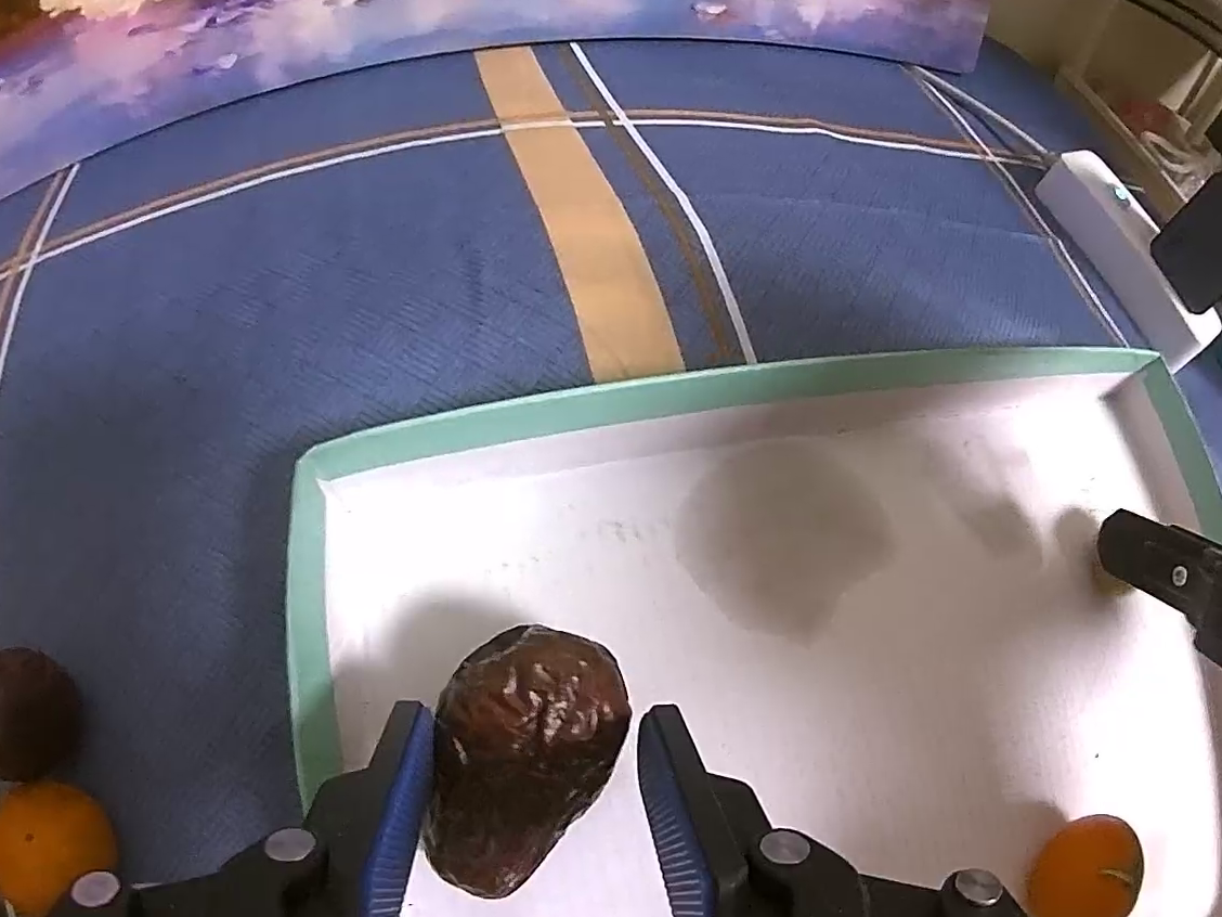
Input: Could you tell me whether the dark brown wrinkled fruit @ [532, 712] would fit into a gap 20 millimetres wide?
Output: no
Input: what's the real distance the dark brown wrinkled fruit @ [532, 712] to the white tray @ [840, 560]
(Unit: mm) Number only.
Output: 96
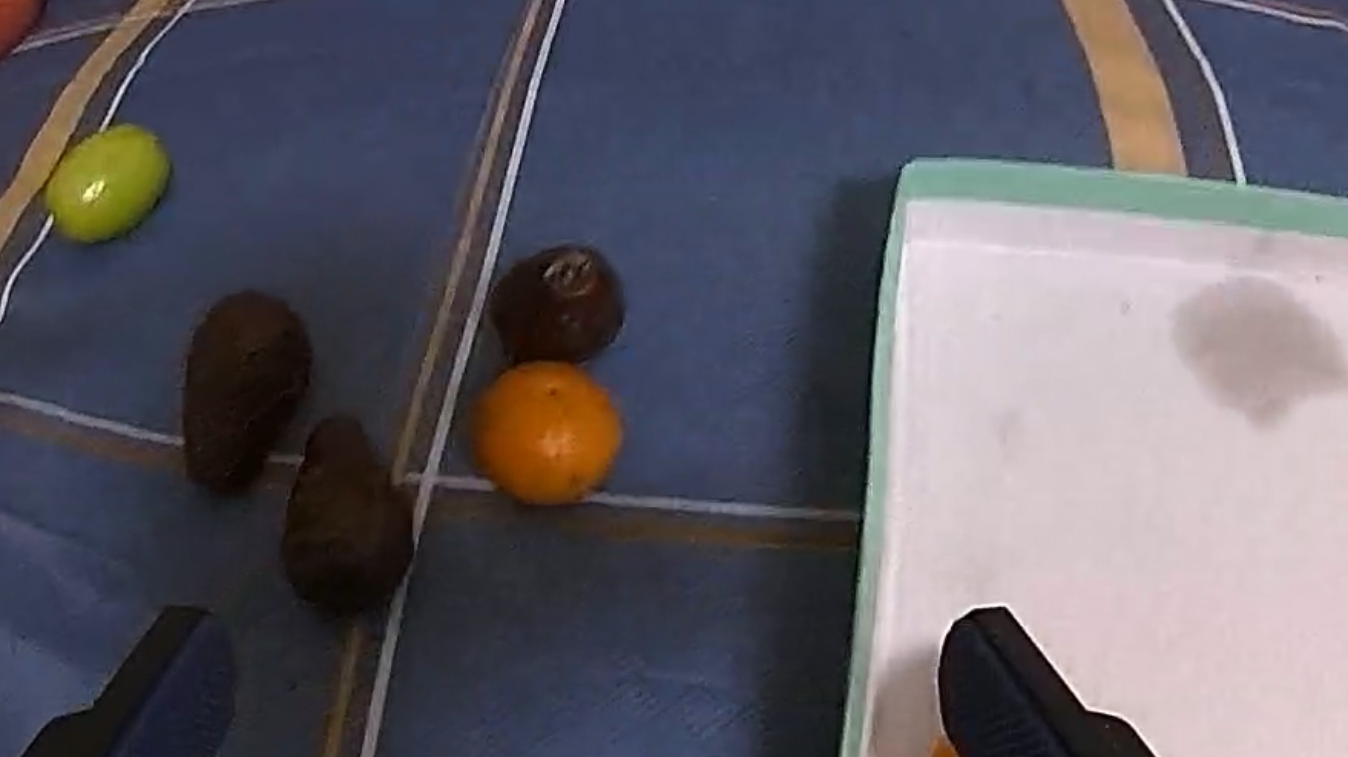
Input: what's the real distance the dark wrinkled fruit @ [247, 367] to the white tray @ [1278, 465]
(Unit: mm) Number only.
Output: 281
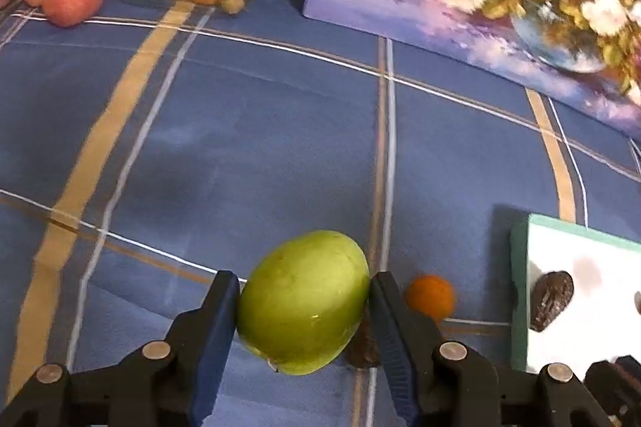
Input: what's the real distance the blue cloth @ [271, 126] to the green apple @ [301, 303]
(Unit: mm) Number only.
Output: 219
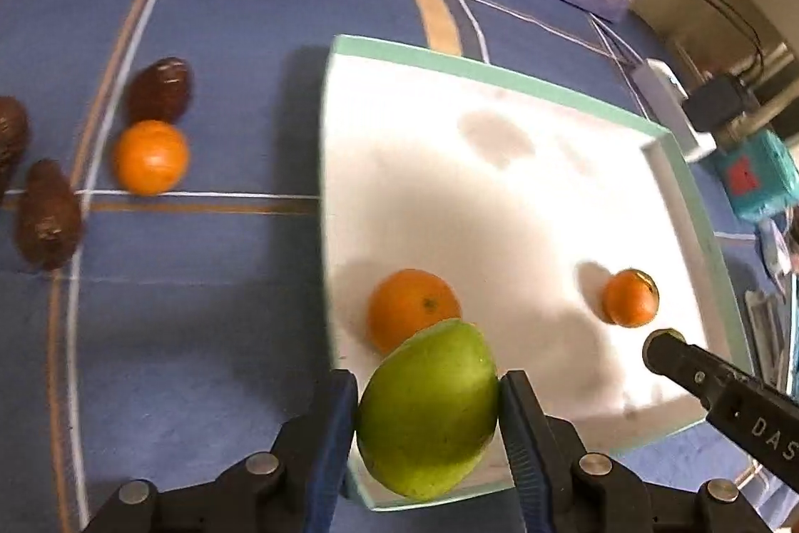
Input: what's the real distance the green fruit @ [429, 405] to the dark brown wrinkled fruit @ [48, 231]
(Unit: mm) Number only.
Output: 162
